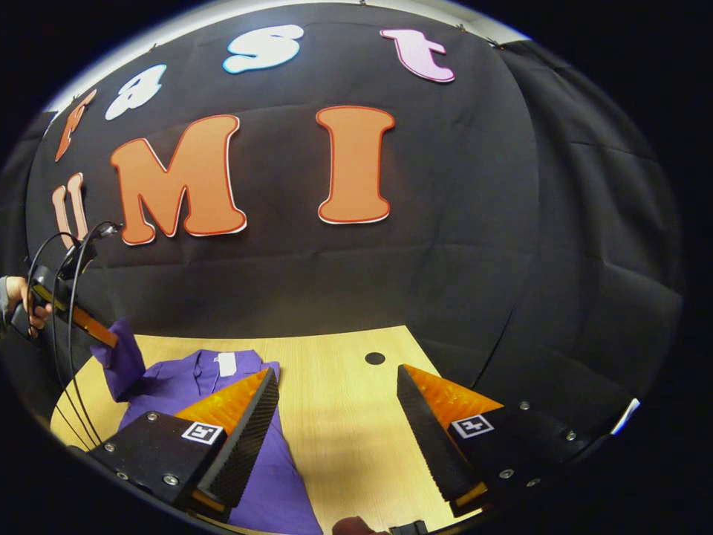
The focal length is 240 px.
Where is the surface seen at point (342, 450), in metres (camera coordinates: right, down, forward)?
(-0.012, 0.371, 0.312)

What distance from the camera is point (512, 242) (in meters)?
0.598

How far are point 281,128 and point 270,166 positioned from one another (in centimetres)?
9.4

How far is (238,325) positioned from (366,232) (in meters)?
0.476

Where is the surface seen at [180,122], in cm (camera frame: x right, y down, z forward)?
(-35.3, -35.5, 30.8)

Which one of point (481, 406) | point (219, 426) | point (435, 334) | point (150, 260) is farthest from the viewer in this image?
point (435, 334)

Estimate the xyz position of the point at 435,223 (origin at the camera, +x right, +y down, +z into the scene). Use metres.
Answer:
(0.200, -0.125, 0.571)

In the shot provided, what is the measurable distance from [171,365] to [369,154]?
31.57 inches

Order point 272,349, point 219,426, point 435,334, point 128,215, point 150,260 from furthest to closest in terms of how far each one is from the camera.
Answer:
point 435,334 → point 272,349 → point 150,260 → point 128,215 → point 219,426

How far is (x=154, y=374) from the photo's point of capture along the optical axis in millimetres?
417

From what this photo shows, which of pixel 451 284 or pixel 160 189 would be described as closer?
pixel 160 189

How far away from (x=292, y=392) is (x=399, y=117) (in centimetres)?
73.7

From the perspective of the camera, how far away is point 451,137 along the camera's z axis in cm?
46.2

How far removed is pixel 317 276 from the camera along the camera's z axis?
58.5 centimetres

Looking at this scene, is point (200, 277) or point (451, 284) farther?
point (451, 284)

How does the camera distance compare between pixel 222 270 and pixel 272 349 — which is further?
pixel 272 349

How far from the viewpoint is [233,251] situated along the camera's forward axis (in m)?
0.498

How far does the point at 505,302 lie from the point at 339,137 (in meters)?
0.728

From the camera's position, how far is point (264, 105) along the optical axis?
0.348m

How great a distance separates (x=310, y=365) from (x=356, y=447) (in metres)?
0.296

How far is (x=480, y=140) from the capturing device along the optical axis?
0.469 metres

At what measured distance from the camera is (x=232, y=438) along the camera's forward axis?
6.0 centimetres

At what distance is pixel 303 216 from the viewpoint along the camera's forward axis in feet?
1.624
